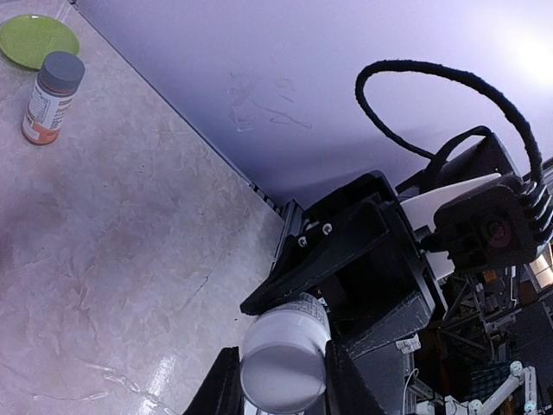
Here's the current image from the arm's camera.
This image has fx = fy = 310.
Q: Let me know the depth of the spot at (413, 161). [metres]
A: Approximately 0.593 metres.
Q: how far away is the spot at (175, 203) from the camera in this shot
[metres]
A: Approximately 0.429 metres.
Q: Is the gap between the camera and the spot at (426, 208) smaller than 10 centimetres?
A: No.
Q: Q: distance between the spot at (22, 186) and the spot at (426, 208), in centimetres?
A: Approximately 37.9 centimetres.
